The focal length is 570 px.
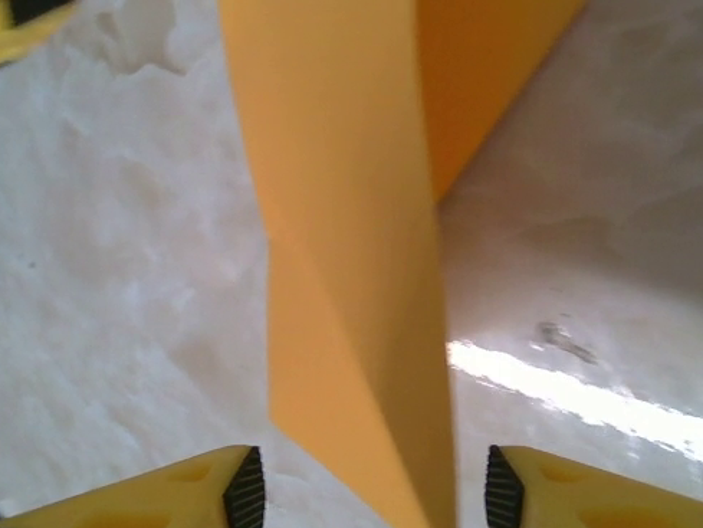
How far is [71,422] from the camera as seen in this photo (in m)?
0.275

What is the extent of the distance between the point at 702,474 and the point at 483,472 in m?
0.054

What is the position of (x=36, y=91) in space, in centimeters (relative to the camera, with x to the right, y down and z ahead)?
(-12.5, -6.9, 22.7)

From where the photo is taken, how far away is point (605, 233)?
12.4 cm

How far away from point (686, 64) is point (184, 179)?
0.490ft

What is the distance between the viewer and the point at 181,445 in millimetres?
230

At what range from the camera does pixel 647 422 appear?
0.128m

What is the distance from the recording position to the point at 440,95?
4.94 inches

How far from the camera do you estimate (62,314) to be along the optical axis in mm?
256

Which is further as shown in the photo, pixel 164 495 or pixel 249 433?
pixel 249 433

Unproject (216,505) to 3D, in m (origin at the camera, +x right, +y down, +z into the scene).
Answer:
(-0.017, 0.030, 0.072)

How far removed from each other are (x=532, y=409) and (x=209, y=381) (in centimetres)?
12.0

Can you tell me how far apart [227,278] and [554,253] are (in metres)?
0.109

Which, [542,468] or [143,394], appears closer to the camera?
[542,468]

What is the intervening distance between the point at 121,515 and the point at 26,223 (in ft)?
0.729

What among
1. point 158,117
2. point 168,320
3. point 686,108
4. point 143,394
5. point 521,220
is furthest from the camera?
point 143,394

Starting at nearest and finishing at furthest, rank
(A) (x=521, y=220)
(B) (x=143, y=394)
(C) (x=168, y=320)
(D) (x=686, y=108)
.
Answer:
(D) (x=686, y=108)
(A) (x=521, y=220)
(C) (x=168, y=320)
(B) (x=143, y=394)

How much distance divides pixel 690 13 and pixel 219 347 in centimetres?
16.8

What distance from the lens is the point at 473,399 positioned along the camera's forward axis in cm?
15.2

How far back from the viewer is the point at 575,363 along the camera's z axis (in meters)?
0.134

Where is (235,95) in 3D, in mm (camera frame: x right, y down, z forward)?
(-35, -50, 169)

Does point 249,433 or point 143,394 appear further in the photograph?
point 143,394

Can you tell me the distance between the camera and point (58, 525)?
67 mm
